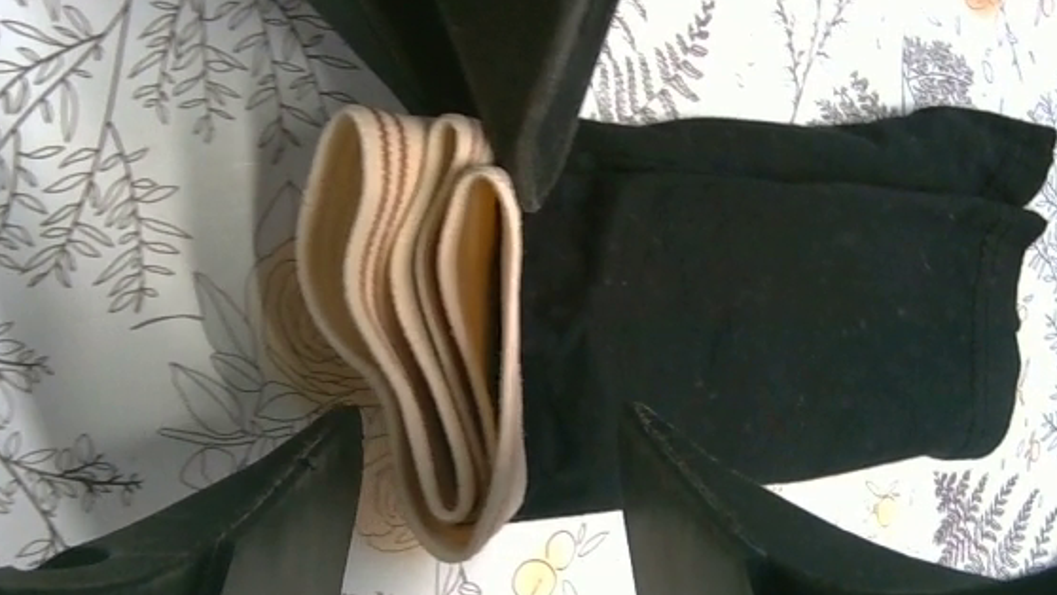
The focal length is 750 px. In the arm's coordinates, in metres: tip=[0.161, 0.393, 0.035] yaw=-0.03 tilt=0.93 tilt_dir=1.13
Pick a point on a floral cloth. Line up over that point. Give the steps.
Floral cloth: at (112, 86)
Going straight down, the gripper lands at: (449, 409)
Error right in the image ≈ -0.066 m
Error up in the image ≈ 0.062 m
Image right, in the arm's axes = (cos(yaw), sin(yaw)) = (cos(-0.03), sin(-0.03)) = (1.000, -0.030)
Image up, in the arm's axes = (-sin(yaw), cos(yaw)) = (0.030, 1.000)
Move = error right * image right + error up * image up = -0.066 * (1.000, -0.030) + 0.062 * (0.030, 1.000) = (-0.064, 0.064) m
Goal = tip + move = (0.161, 0.393) + (-0.064, 0.064) = (0.097, 0.457) m
Distance to move = sqrt((-0.064)^2 + 0.064^2) = 0.091 m
Lined up already (within 0.02 m)? 0.091 >= 0.02, so no
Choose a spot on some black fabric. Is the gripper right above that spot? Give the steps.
Black fabric: at (794, 288)
Going straight down, the gripper lands at: (449, 409)
Error right in the image ≈ 0.087 m
Error up in the image ≈ 0.027 m
Image right, in the arm's axes = (cos(yaw), sin(yaw)) = (cos(-0.03), sin(-0.03)) = (1.000, -0.030)
Image up, in the arm's axes = (-sin(yaw), cos(yaw)) = (0.030, 1.000)
Move = error right * image right + error up * image up = 0.087 * (1.000, -0.030) + 0.027 * (0.030, 1.000) = (0.088, 0.024) m
Goal = tip + move = (0.161, 0.393) + (0.088, 0.024) = (0.249, 0.417) m
Distance to move = sqrt(0.088^2 + 0.024^2) = 0.091 m
Lined up (within 0.02 m)? 0.091 >= 0.02, so no
